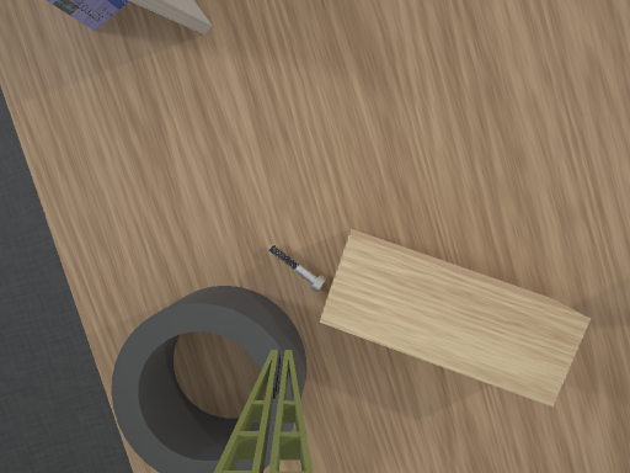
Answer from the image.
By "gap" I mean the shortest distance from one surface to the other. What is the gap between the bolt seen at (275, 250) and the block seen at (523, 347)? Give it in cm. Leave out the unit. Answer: 0.4
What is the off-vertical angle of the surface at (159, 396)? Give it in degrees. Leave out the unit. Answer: 0
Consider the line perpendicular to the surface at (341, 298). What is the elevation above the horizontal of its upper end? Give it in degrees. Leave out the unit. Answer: 90
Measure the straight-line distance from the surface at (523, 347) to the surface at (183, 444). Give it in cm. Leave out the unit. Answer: 20.1
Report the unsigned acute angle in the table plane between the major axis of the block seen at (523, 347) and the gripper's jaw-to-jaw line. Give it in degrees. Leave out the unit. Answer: 18
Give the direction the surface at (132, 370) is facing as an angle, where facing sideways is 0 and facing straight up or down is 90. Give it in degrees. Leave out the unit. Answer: 90
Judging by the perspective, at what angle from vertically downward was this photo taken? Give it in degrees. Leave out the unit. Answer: 8
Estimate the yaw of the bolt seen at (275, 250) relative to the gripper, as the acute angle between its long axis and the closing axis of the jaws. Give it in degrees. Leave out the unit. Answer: 36
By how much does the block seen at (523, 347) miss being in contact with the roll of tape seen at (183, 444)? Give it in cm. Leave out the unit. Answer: 2.6
